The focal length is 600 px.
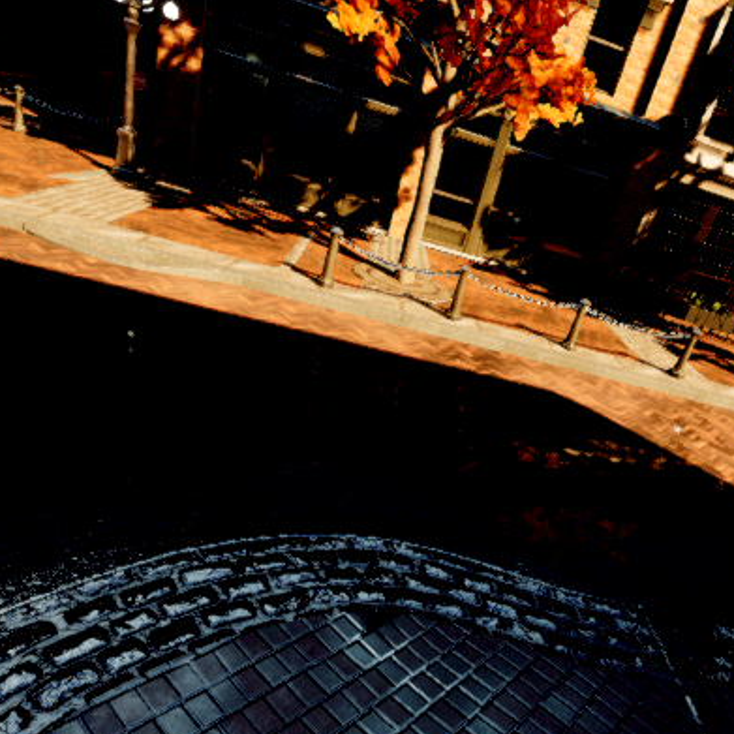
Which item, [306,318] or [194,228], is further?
[194,228]

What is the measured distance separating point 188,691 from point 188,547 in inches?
40.0

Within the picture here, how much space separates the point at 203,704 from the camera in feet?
9.39

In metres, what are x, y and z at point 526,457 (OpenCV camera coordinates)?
(1.67, 0.94, 6.00)

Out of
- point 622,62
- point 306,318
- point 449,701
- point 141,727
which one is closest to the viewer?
point 141,727

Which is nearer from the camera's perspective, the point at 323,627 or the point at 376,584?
the point at 323,627

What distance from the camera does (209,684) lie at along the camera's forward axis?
9.74 feet

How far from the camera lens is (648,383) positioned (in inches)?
358

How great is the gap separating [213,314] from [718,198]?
12964 mm

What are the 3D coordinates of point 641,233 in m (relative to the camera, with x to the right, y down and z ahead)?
(6.95, -3.34, 14.71)

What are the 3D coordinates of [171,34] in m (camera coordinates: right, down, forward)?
(-3.71, -6.49, 13.49)

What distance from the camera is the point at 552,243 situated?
14.7 metres

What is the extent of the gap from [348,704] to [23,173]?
10975 mm

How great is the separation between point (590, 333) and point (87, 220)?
839cm

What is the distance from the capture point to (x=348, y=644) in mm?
3334

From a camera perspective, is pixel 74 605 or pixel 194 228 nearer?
pixel 74 605

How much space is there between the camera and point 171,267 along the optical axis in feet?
28.4

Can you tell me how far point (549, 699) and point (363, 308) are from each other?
652 centimetres

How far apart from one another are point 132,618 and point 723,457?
7.12 m

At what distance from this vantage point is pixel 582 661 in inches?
131

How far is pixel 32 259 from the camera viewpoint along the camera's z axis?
795 centimetres

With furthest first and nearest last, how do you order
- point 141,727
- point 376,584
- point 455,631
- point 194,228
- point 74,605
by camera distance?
point 194,228
point 376,584
point 455,631
point 74,605
point 141,727

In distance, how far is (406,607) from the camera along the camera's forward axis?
12.0 ft
